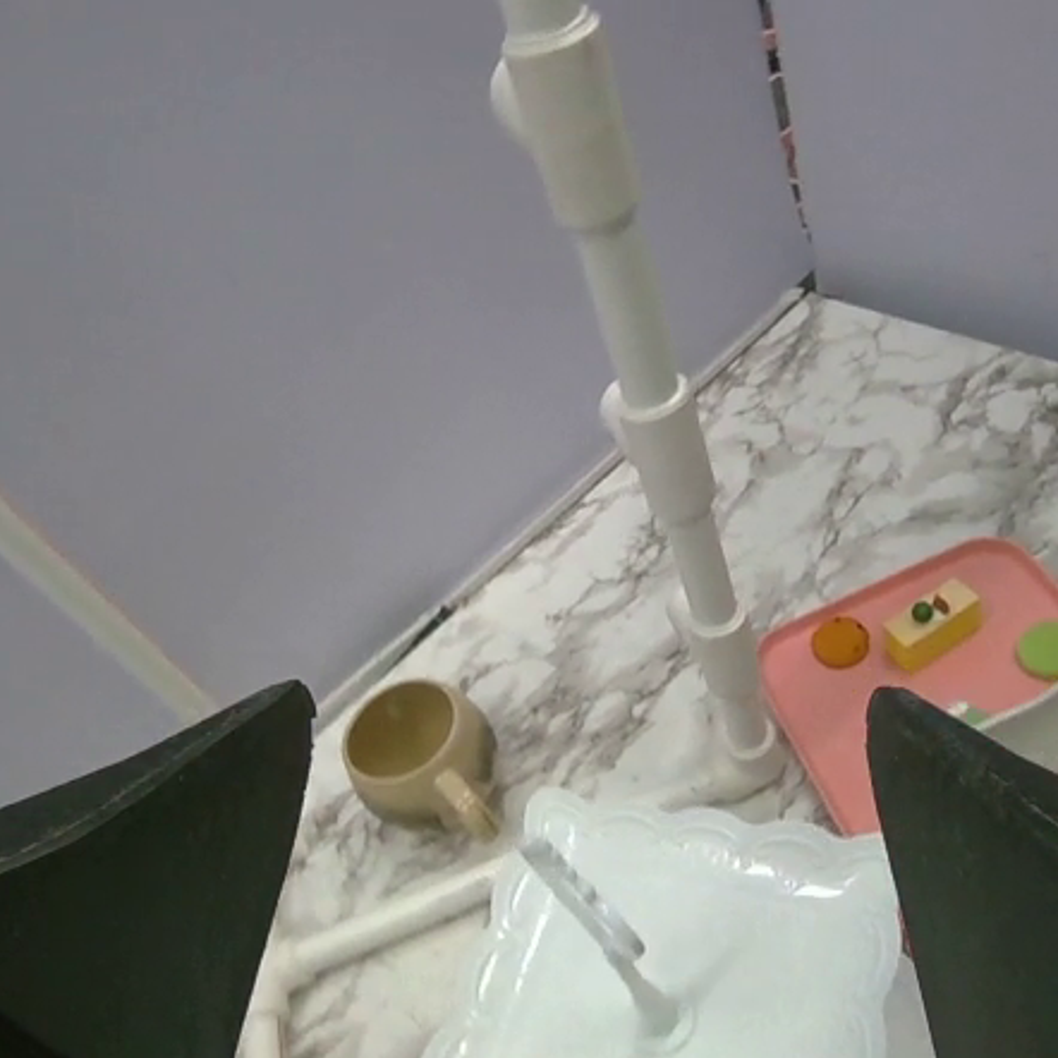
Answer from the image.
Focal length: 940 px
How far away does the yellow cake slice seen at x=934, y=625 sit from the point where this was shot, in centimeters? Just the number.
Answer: 63.8
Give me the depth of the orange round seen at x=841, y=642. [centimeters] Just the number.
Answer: 68.5
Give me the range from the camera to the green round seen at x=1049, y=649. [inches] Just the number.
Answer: 25.0
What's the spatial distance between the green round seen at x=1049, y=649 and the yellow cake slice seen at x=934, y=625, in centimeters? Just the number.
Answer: 7.9
